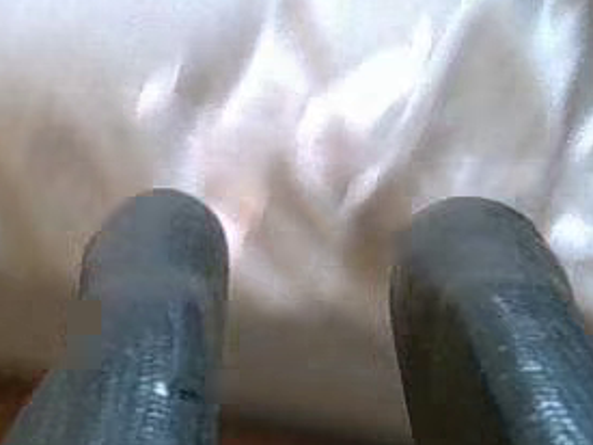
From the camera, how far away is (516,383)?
0.07 m

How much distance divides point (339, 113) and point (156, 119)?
7.1cm

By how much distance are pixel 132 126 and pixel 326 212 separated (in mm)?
82

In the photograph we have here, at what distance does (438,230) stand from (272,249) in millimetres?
235

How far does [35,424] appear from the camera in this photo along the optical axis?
0.06 m

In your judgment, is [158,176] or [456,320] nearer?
[456,320]

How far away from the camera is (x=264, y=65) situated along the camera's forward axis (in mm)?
342

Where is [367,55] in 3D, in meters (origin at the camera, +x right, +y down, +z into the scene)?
(0.027, -0.065, 0.341)

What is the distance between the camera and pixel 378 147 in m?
0.33

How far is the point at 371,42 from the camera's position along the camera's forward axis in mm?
343

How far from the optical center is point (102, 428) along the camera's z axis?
0.06 m

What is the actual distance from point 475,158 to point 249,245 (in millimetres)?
90

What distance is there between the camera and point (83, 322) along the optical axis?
2.88 inches

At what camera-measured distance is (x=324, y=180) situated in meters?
0.33

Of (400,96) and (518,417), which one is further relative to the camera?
(400,96)

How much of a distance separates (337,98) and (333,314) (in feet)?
0.27

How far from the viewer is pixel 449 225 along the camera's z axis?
0.09 m

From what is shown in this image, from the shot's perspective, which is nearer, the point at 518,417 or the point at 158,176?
the point at 518,417

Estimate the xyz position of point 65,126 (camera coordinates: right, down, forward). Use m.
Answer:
(-0.090, -0.037, 0.331)

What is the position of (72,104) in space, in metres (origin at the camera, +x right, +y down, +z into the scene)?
(-0.088, -0.046, 0.333)

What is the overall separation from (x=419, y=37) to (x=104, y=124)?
0.418ft
